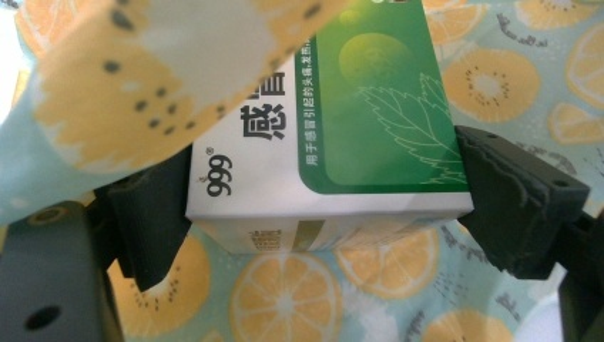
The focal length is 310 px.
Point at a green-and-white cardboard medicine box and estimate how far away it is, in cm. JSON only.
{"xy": [328, 167], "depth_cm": 7.3}
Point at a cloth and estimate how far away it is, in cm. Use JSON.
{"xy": [416, 289], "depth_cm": 14.3}
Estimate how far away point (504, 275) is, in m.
0.139
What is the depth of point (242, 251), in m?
0.131
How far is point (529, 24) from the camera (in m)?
0.180
